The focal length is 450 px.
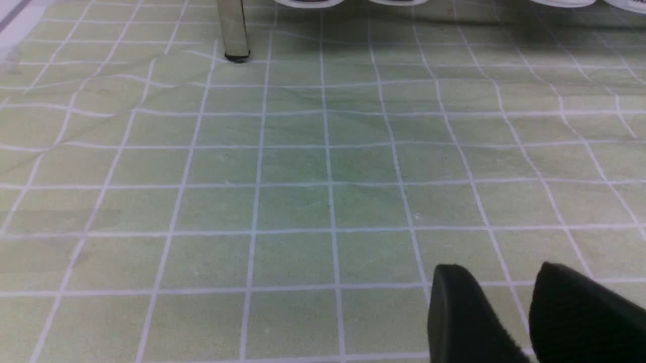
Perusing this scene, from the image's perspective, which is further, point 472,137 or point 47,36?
point 47,36

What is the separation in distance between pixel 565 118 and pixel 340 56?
197 millimetres

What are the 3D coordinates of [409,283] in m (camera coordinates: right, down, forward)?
(0.046, 0.053, 0.250)

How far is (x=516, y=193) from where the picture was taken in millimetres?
303

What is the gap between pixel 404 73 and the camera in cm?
40.4

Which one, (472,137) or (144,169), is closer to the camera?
(144,169)

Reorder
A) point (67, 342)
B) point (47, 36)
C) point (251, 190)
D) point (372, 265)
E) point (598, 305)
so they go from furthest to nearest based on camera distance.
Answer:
point (47, 36), point (251, 190), point (372, 265), point (67, 342), point (598, 305)

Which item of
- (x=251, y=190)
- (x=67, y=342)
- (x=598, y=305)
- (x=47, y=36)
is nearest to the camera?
(x=598, y=305)

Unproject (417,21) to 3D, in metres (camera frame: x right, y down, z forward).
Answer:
(0.096, -0.172, 0.474)

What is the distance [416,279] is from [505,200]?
9.2 centimetres

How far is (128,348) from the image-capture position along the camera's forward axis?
0.219 metres

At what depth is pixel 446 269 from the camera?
0.361 ft

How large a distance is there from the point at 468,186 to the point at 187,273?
18.6 centimetres

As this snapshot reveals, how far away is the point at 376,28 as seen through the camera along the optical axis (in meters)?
0.461

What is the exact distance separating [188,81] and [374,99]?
0.156 meters

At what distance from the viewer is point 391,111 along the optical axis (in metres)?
0.363

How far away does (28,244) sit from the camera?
0.258 m

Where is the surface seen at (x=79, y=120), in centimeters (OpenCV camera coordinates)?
(-18.2, -5.0, 33.9)

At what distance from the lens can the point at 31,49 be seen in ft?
1.359

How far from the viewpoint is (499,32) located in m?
0.467

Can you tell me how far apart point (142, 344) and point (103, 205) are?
100mm

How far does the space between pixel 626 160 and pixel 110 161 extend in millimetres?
363

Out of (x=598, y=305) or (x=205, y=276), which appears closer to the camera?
(x=598, y=305)
